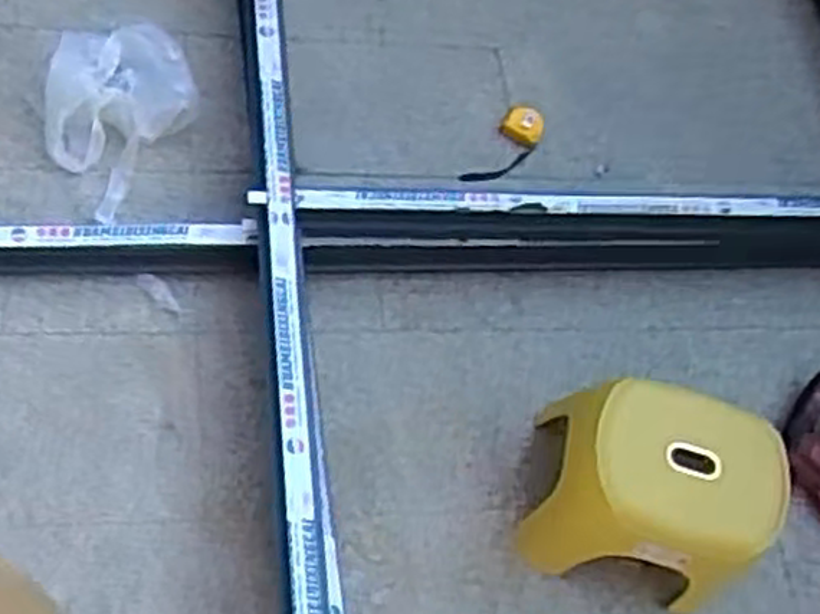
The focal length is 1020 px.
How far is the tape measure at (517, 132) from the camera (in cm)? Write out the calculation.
Edge pixels: (535, 108), (479, 182)
True size: about 16.0 cm
Size in the image = sqrt((535 - 479)^2 + (182 - 108)^2) = 93 px
Distance = focal length * true size / size in the image = 1020 * 16.0 / 93 = 175.5 cm
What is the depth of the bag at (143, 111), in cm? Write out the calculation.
Edge pixels: (114, 28), (112, 222)
True size: about 30.6 cm
Size in the image = sqrt((114 - 112)^2 + (222 - 28)^2) = 194 px
Distance = focal length * true size / size in the image = 1020 * 30.6 / 194 = 160.9 cm
